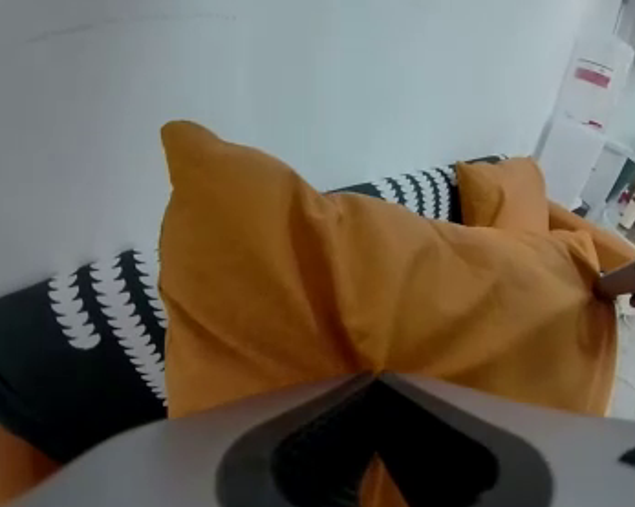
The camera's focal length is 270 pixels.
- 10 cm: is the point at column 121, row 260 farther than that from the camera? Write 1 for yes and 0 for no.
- 1
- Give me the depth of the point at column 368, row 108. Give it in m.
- 0.455 m.
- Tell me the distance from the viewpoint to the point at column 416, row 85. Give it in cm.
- About 47.3 cm from the camera.
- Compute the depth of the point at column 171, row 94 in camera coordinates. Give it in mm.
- Somewhere near 296 mm.
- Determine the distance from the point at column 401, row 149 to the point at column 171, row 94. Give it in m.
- ~0.452 m
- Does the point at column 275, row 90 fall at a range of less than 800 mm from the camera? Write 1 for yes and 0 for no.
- 1
